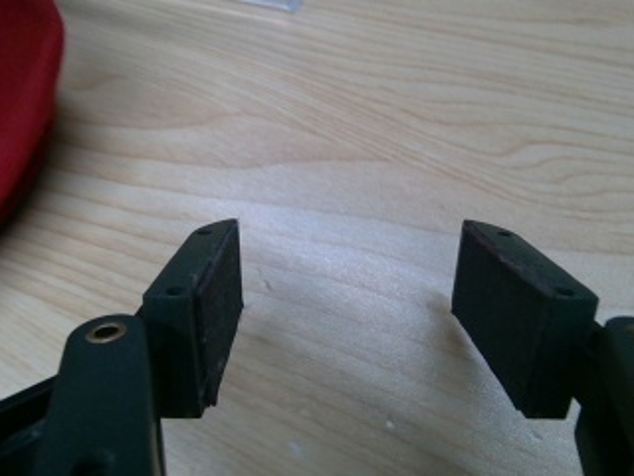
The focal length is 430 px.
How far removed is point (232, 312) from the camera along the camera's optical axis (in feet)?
0.30

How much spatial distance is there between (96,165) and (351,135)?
88mm

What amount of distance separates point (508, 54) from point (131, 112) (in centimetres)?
14.1

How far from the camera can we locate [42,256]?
5.05 inches

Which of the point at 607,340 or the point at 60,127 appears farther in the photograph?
the point at 60,127

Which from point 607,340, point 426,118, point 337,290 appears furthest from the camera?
point 426,118

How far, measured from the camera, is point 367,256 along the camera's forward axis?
122 mm

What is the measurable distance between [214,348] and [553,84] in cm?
14.6

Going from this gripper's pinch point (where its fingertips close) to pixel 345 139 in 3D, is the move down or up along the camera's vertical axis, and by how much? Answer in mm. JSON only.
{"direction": "up", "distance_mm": 36}

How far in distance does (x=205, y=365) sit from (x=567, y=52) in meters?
0.17

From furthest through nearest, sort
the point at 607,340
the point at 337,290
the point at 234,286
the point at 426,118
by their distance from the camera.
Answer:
the point at 426,118 > the point at 337,290 > the point at 234,286 > the point at 607,340

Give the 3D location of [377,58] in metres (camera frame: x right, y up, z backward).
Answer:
(0.023, 0.068, -0.162)

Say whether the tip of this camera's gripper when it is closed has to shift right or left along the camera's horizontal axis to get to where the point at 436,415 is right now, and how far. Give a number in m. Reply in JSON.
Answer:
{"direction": "right", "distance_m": 0.021}

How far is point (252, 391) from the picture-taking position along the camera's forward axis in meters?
0.11

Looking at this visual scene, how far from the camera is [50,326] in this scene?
11.8cm

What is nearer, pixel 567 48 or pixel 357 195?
pixel 357 195

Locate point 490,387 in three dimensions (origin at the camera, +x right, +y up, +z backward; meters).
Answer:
(0.042, -0.036, -0.104)

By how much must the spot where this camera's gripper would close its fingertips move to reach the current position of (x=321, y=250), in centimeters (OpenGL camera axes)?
(-0.6, 0.0, -1.4)

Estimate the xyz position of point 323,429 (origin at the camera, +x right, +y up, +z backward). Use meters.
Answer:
(0.002, -0.046, -0.101)

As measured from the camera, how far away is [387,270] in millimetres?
120

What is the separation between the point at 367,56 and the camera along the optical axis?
16.3 cm

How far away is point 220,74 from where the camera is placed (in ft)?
0.53

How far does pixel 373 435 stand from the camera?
0.10 m

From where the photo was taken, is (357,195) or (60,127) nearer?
(357,195)

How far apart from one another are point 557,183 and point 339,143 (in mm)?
69

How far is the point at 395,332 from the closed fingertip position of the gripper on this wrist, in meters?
0.03

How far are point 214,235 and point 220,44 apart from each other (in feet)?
0.38
